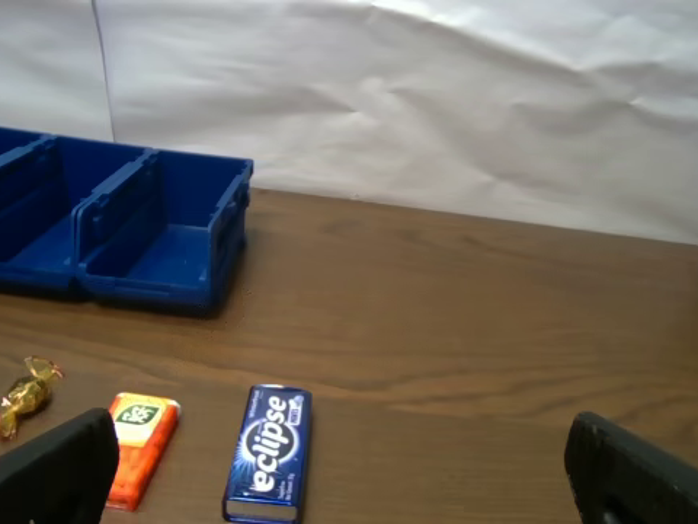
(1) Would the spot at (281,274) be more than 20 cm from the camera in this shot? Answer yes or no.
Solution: yes
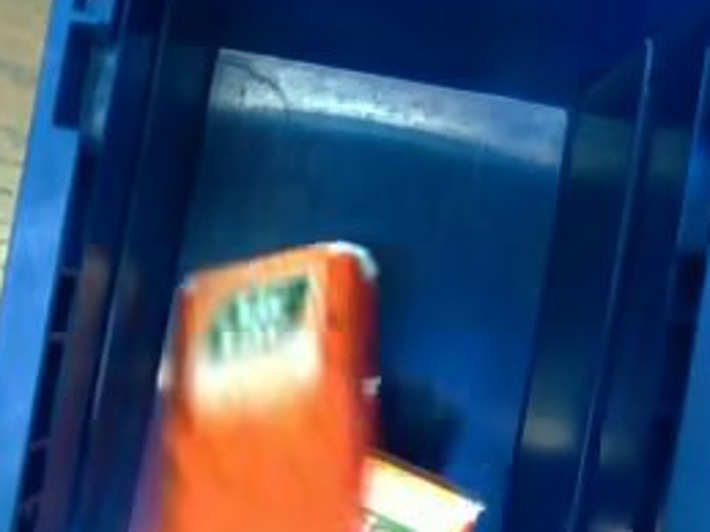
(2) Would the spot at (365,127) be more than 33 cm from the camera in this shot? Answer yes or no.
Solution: no
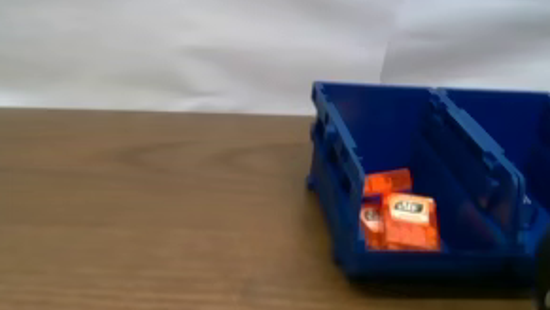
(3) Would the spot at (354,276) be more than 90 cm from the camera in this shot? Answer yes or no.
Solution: no
